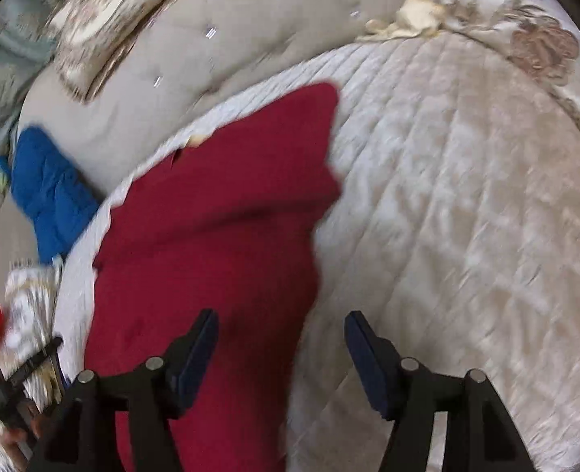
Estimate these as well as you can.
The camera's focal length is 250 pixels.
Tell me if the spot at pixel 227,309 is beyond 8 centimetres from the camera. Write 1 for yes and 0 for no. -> 1
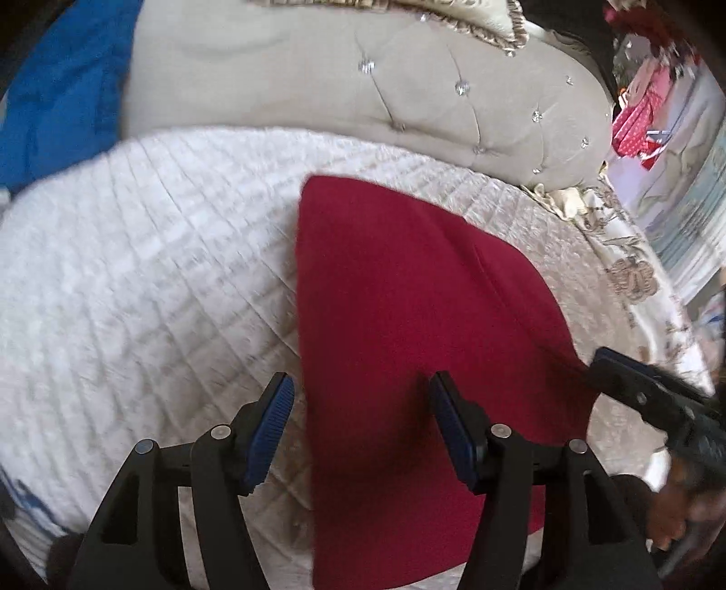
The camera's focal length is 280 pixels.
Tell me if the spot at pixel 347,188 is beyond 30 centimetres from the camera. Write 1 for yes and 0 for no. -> 0
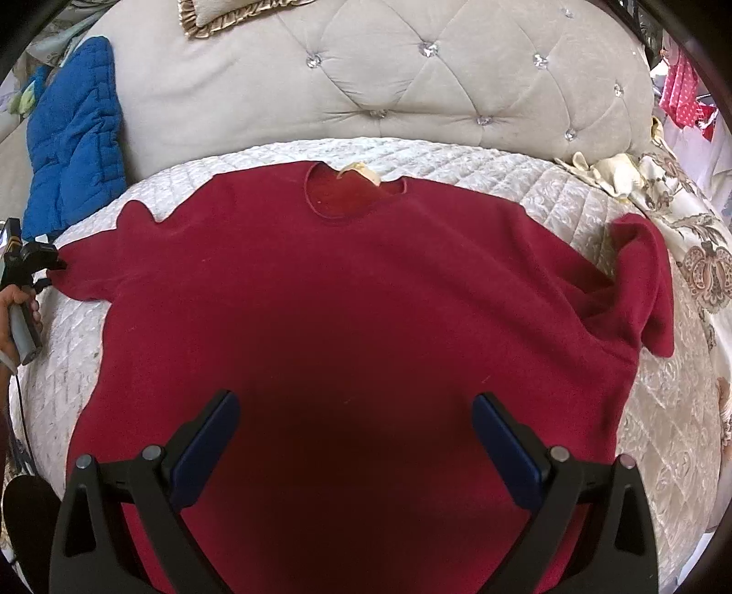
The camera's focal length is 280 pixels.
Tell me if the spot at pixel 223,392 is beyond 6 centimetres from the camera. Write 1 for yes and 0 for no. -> 1
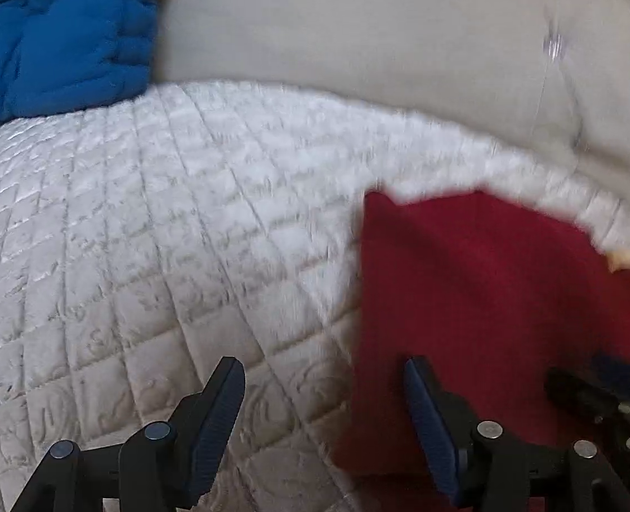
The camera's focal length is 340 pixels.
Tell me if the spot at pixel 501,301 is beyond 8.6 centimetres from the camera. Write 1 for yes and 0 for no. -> 1
